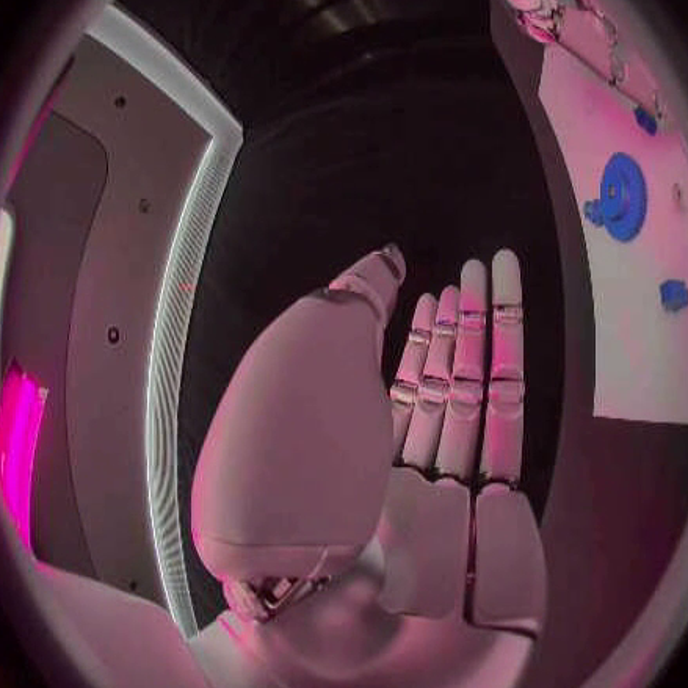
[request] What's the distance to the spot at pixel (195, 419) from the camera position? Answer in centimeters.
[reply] 94.5 cm
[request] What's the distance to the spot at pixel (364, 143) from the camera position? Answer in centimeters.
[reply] 66.4 cm
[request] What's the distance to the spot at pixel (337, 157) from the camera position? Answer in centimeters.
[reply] 71.2 cm
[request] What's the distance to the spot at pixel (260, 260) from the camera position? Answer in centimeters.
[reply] 81.7 cm
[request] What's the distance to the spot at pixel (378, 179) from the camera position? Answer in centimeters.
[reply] 61.9 cm
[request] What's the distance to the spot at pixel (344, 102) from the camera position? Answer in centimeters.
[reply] 75.5 cm
